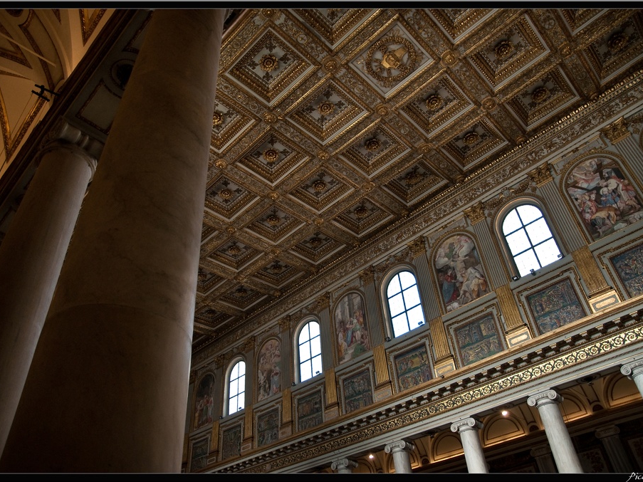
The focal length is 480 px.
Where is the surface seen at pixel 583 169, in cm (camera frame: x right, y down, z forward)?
(562, -154, 1037)

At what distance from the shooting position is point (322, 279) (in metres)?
15.0

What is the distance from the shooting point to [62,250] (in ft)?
20.1

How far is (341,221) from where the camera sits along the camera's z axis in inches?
538

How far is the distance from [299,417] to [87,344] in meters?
12.0

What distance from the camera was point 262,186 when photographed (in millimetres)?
12342

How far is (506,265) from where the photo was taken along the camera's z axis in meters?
10.7

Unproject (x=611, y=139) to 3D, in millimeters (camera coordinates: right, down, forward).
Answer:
(6052, -2127, 10095)

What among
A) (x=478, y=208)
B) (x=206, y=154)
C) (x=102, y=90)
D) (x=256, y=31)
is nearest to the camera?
(x=206, y=154)

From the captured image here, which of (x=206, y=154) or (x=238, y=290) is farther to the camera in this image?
(x=238, y=290)

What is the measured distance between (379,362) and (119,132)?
33.3ft

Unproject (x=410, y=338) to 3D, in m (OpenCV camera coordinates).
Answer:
(2.17, 2.37, 11.73)

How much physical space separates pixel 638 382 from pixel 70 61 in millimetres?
11582

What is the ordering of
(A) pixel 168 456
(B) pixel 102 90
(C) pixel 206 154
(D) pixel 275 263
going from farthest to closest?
1. (D) pixel 275 263
2. (B) pixel 102 90
3. (C) pixel 206 154
4. (A) pixel 168 456

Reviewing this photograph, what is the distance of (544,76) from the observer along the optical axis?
10.3m

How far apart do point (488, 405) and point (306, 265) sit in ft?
23.3

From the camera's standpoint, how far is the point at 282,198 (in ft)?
41.8

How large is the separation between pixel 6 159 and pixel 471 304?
1134cm

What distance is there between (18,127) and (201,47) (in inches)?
373

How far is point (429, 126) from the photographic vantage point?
37.3 ft

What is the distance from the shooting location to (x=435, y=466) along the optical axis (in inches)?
502

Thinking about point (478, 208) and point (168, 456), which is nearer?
point (168, 456)

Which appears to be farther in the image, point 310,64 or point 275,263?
point 275,263
